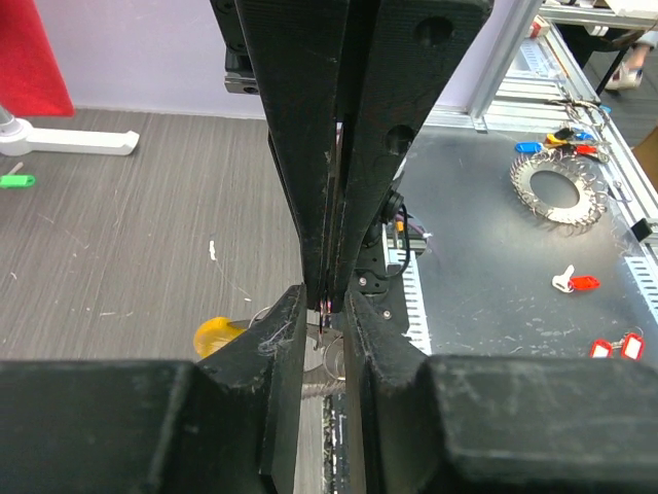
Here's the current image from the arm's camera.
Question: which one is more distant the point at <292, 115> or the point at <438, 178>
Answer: The point at <438, 178>, by depth.

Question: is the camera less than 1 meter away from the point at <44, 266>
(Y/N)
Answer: Y

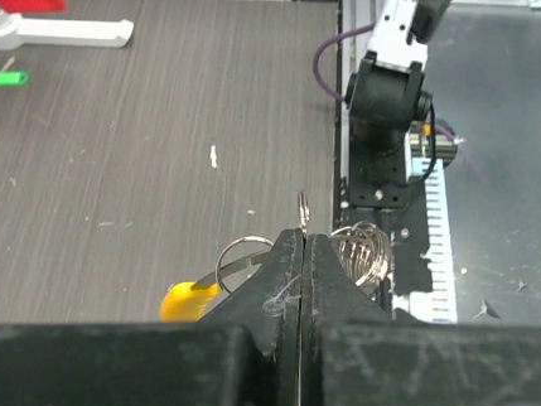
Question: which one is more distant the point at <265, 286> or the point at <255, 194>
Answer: The point at <255, 194>, by depth.

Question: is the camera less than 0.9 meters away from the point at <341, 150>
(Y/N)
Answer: Y

